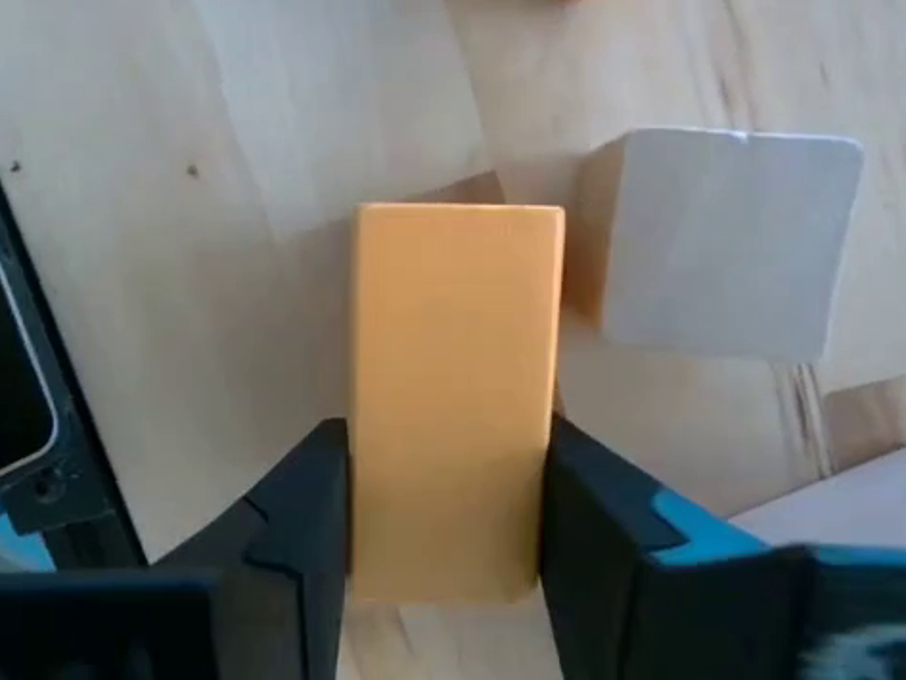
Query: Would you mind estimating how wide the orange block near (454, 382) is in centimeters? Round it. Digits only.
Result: 3
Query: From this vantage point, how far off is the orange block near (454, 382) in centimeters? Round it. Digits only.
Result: 9
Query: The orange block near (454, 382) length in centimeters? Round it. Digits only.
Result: 6
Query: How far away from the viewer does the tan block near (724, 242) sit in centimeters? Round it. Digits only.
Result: 8
